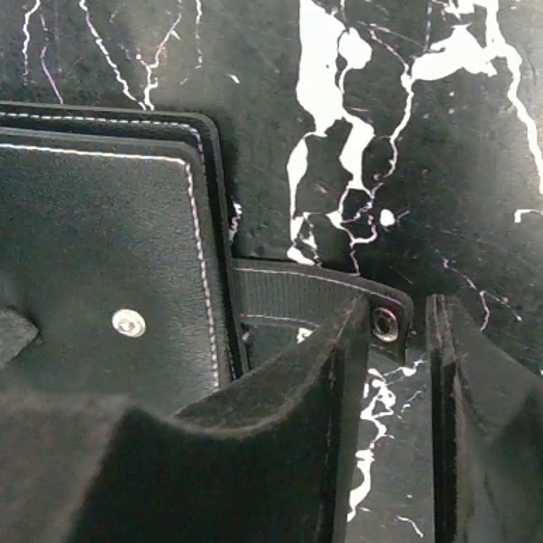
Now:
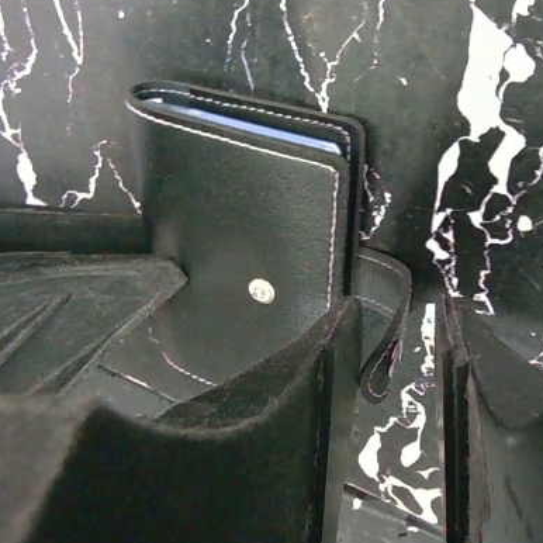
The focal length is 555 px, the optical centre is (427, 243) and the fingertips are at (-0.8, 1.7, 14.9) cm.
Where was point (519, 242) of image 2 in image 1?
[385, 238]
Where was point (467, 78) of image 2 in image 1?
[303, 69]
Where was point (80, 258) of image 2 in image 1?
out of view
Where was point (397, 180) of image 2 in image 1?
[245, 188]
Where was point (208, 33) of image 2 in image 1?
out of view
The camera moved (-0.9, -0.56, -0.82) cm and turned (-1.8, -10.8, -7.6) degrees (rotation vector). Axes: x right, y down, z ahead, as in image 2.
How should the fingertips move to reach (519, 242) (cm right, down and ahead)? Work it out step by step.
In image 1: (385, 238)
Lens distortion: small
Corrected for the turn = (385, 238) rotated by (1.8, 10.8, 7.6) degrees = (492, 222)
Shift in x = 492 − 519 = -27 px
Pixels from centre = 492 − 427 = 65 px
Depth = (focal length × move right − pixels from centre × move ahead) / shift = (555 × (-0.9) − 65 × (-0.82)) / (-27) = (-499.5 − (-53.3)) / (-27) = -446.2 / (-27) = 16.5 cm
Right of the camera = (x − centre x) × depth / focal length = (519 − 427) × 16.5 / 555 = 2.7 cm
Down from the camera = (y − centre y) × depth / focal length = (242 − 243) × 16.5 / 555 = 0.0 cm
Offset = (right, down, depth) − fingertips = (2.7, 0.0, 16.5) − (-0.8, 1.7, 14.9) = (3.5, -1.7, 1.6) cm
Between the fingers? no
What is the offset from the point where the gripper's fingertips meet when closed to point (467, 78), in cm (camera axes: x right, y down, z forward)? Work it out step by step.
In image 1: (303, 69)
Lens distortion: small
Corrected for the turn = (303, 69) rotated by (1.8, 10.8, 7.6) degrees = (433, 45)
Shift in x = 433 − 467 = -34 px
Pixels from centre = 433 − 427 = 6 px
Depth = (focal length × move right − pixels from centre × move ahead) / shift = (555 × (-0.9) − 6 × (-0.82)) / (-34) = (-499.5 − (-4.92)) / (-34) = -494.58 / (-34) = 14.5 cm
Right of the camera = (x − centre x) × depth / focal length = (467 − 427) × 14.5 / 555 = 1.0 cm
Down from the camera = (y − centre y) × depth / focal length = (78 − 243) × 14.5 / 555 = -4.3 cm
Offset = (right, down, depth) − fingertips = (1.0, -4.3, 14.5) − (-0.8, 1.7, 14.9) = (1.8, -6.0, -0.4) cm
Between the fingers? no
